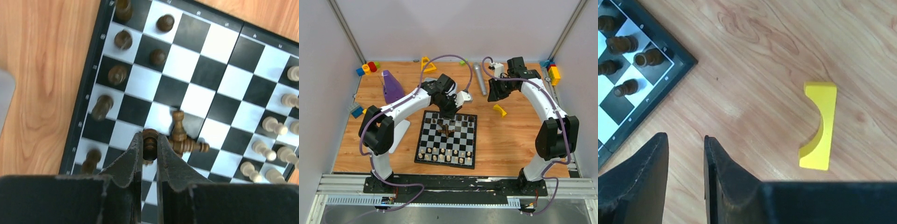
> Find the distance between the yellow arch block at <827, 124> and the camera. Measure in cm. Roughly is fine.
26
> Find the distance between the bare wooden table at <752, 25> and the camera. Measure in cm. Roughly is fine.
27
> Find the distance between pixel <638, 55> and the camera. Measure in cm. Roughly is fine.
24
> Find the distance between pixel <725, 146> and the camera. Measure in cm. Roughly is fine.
31
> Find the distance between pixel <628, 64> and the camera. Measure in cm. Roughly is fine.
28
